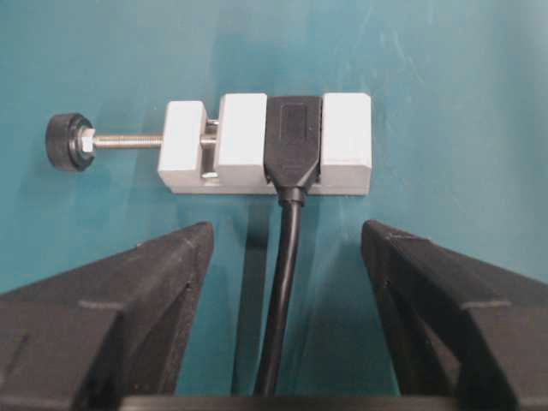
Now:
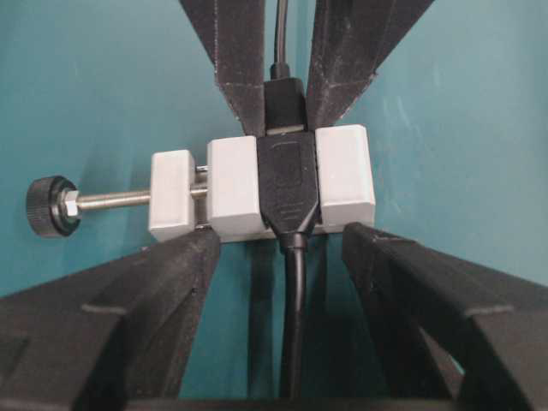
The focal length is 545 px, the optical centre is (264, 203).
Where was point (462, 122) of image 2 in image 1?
[450, 52]
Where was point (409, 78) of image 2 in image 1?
[405, 13]
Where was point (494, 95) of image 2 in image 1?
[480, 30]
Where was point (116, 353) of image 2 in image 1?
on the gripper
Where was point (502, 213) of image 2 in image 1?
[481, 130]
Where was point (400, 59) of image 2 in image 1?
out of view
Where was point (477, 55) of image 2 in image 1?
out of view
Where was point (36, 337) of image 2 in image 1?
on the gripper
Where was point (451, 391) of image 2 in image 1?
on the gripper
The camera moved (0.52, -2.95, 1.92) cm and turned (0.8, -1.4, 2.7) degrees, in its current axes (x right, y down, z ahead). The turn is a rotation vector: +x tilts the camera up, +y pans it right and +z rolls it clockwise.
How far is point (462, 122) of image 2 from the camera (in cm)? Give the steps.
In image 1: (450, 52)
Lens distortion: small
Without the rotation = (450, 52) rotated by (-0.8, 1.4, -2.7) degrees = (457, 50)
Disparity in y = 50 - 122 = -72 px
Pixels from centre = 50 - 203 = -153 px
Depth = (focal length × move down - pixels from centre × move ahead) / disparity = (545 × (-2.95) - (-153) × 1.92) / (-72) = (-1607.75 - (-293.76)) / (-72) = -1313.99 / (-72) = 18.2 cm
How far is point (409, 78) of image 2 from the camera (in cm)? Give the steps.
In image 1: (405, 13)
Lens distortion: small
Without the rotation = (405, 13) rotated by (-0.8, 1.4, -2.7) degrees = (410, 14)
Disparity in y = 14 - 78 = -64 px
Pixels from centre = 14 - 203 = -189 px
Depth = (focal length × move down - pixels from centre × move ahead) / disparity = (545 × (-2.95) - (-189) × 1.92) / (-64) = (-1607.75 - (-362.88)) / (-64) = -1244.87 / (-64) = 19.5 cm
